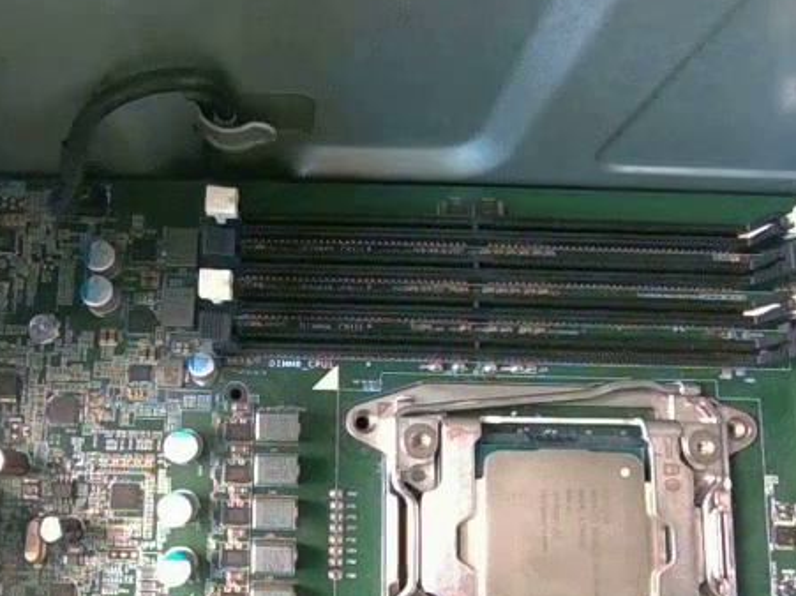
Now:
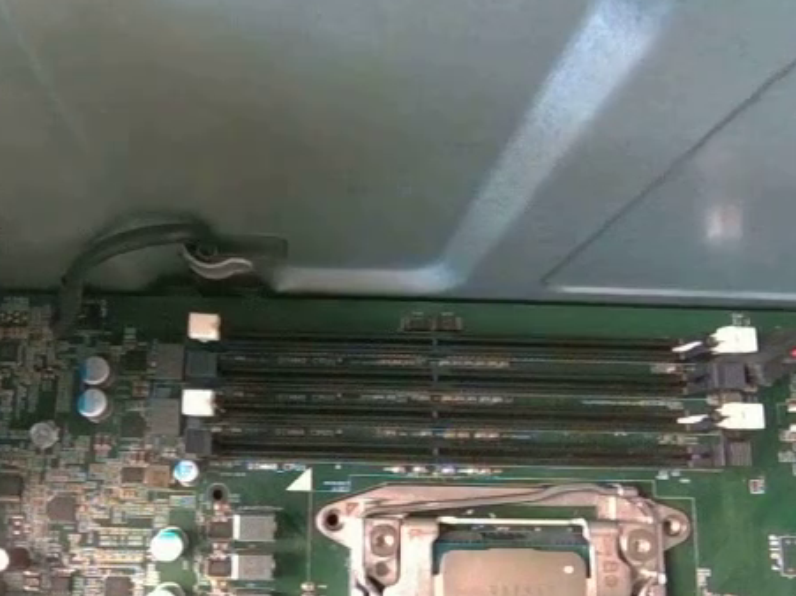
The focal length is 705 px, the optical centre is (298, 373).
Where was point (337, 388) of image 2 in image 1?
[368, 278]
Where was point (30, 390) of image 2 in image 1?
[28, 282]
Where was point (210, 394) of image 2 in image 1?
[229, 275]
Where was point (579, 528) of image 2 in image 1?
[636, 428]
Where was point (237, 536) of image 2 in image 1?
[257, 438]
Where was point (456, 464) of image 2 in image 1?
[498, 361]
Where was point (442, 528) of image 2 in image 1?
[485, 428]
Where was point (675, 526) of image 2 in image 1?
[739, 429]
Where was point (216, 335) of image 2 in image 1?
[234, 212]
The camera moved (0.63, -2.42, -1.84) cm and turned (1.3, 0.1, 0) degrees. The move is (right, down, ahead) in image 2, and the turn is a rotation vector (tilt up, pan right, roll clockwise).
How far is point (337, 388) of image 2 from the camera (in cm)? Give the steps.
Same point in image 1: (368, 278)
Lens distortion: small
With the camera's turn undone = (368, 278) rotated by (-1.3, -0.1, 0) degrees = (367, 294)
Parallax in y = 294 - 388 = -94 px
Pixels from centre = 294 - 373 = -79 px
Depth = (focal length · move down - pixels from centre · move ahead) / parallax = (705 · (-2.42) - (-79) · (-1.84)) / (-94) = (-1706.1 - 145.36) / (-94) = -1851.46 / (-94) = 19.7 cm
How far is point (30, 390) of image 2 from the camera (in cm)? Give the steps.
Same point in image 1: (28, 282)
Lens distortion: small
With the camera's turn undone = (28, 282) rotated by (-1.3, -0.1, 0) degrees = (27, 298)
Parallax in y = 298 - 390 = -92 px
Pixels from centre = 298 - 373 = -75 px
Depth = (focal length · move down - pixels from centre · move ahead) / parallax = (705 · (-2.42) - (-75) · (-1.84)) / (-92) = (-1706.1 - 138) / (-92) = -1844.1 / (-92) = 20.0 cm
